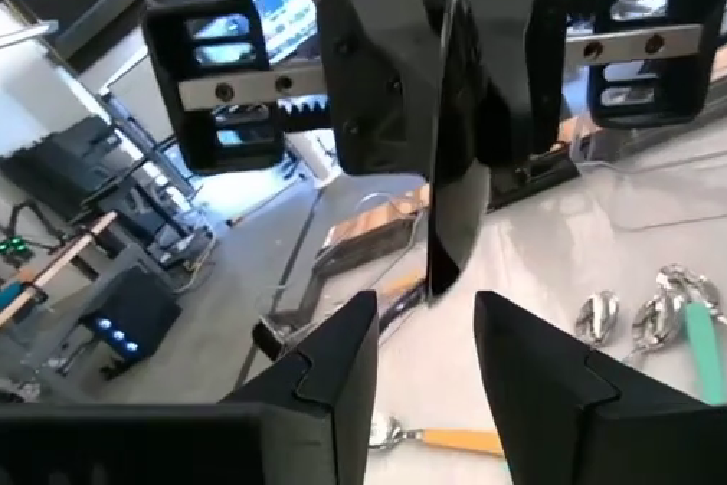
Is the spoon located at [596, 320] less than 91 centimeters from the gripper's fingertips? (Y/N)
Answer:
Y.
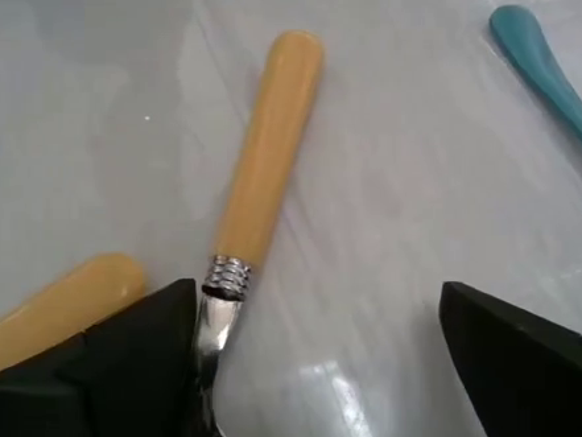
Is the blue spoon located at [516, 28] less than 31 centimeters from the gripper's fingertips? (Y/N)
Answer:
Y.
